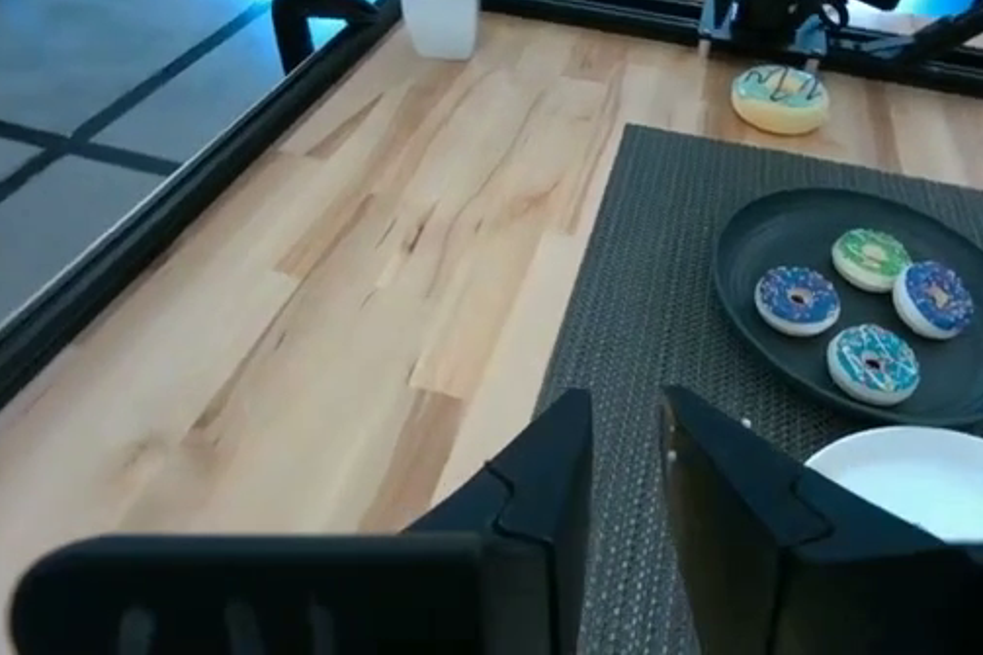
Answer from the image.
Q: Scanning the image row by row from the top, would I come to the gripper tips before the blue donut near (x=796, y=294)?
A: No.
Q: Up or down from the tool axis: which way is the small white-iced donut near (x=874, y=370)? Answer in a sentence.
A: To aim directly at the small white-iced donut near (x=874, y=370), the end effector must shift, in its own frame, down.
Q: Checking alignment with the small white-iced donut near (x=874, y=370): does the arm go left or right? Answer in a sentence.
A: To center on the small white-iced donut near (x=874, y=370), the arm must translate right.
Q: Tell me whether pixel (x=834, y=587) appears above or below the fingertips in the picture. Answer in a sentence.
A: In the picture, pixel (x=834, y=587) is below the fingertips.
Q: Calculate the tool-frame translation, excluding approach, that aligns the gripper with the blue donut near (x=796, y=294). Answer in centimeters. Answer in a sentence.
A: In the gripper frame, pointing the fingers straight at the blue donut near (x=796, y=294) calls for a shift of 12.4 centimeters right and 6.6 centimeters down.
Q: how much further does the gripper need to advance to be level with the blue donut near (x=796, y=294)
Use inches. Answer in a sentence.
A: For the fingertips to be even with the blue donut near (x=796, y=294), the arm must advance 10.5 inches.
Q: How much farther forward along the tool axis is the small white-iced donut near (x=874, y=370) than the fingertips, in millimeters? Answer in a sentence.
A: The approach-axis offset between the TCP and the small white-iced donut near (x=874, y=370) is 219 millimeters.
